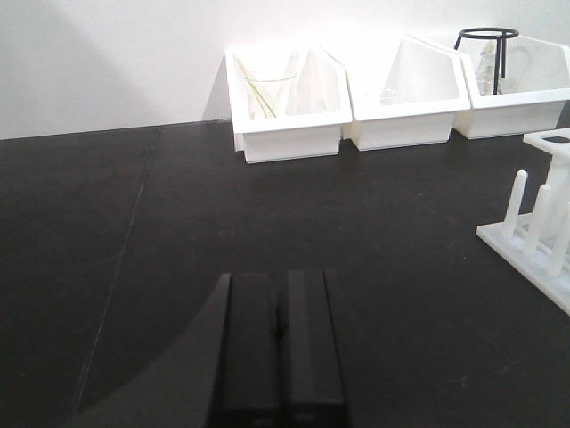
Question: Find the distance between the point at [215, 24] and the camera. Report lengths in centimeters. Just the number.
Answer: 72.0

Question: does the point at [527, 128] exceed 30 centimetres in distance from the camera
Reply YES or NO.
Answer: YES

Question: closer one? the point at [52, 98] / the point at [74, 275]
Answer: point at [74, 275]

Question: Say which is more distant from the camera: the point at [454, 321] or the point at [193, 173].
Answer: point at [193, 173]

